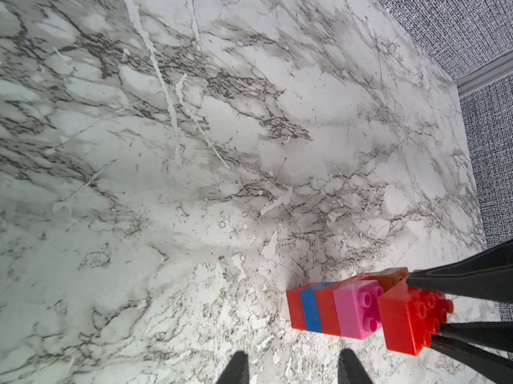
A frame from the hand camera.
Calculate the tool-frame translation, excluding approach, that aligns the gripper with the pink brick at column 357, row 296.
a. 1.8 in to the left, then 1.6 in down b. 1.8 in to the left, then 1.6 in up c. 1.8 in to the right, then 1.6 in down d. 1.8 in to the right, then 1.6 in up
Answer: c
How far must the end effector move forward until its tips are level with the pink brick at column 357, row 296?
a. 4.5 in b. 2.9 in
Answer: b
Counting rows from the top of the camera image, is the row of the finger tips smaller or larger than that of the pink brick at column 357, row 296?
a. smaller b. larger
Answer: b
